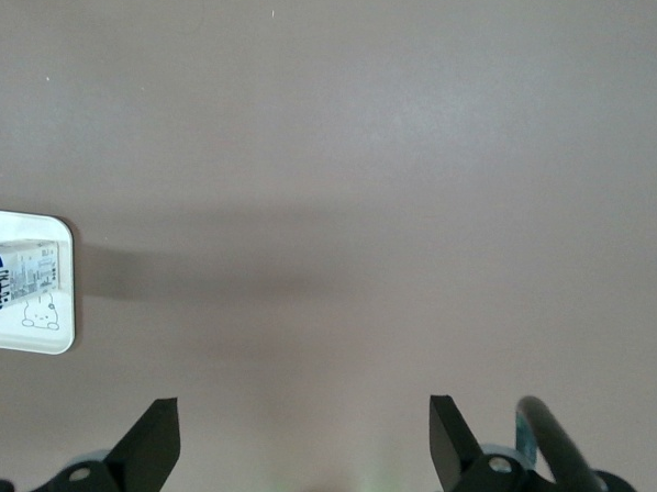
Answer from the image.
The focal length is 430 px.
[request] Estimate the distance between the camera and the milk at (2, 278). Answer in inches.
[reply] 21.0 inches.
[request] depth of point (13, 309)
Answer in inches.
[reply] 26.1 inches.
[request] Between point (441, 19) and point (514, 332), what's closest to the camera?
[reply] Point (441, 19).
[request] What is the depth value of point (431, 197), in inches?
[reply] 23.3 inches.
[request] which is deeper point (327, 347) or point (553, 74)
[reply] Point (327, 347).
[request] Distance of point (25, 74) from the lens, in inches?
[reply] 23.3 inches.
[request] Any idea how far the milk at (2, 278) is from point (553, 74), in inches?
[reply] 29.6 inches.
